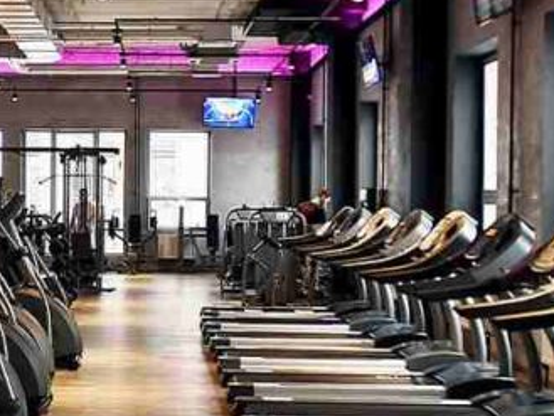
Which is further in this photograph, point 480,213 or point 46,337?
point 480,213

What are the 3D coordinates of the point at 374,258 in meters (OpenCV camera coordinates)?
(0.49, 0.26, 7.58)

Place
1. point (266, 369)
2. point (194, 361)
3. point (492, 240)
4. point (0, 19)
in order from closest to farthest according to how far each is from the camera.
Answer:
point (492, 240), point (266, 369), point (194, 361), point (0, 19)

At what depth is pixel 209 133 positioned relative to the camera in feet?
72.6

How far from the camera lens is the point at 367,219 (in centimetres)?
916

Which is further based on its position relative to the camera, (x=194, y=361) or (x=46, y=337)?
(x=194, y=361)

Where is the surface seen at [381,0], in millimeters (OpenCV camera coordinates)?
(979, -1959, 14040)

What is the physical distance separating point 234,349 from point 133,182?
1398cm

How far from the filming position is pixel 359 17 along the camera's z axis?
50.3 ft

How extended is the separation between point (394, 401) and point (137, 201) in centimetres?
1611

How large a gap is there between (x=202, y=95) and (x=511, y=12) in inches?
516

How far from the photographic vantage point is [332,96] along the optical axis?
16.3 metres

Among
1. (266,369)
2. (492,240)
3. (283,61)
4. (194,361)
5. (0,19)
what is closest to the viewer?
(492,240)

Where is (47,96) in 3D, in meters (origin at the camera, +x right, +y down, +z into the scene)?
(-3.45, -1.68, 21.97)

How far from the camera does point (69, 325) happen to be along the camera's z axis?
9075 millimetres

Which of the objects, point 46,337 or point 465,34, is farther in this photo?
point 465,34

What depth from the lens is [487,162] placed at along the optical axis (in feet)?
36.9

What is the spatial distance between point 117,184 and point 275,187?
94.2 inches

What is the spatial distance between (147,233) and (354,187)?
642cm

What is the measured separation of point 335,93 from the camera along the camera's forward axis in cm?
1623

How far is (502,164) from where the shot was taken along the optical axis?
9485 millimetres

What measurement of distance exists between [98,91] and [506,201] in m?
13.4

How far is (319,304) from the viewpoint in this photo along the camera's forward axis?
1330 cm
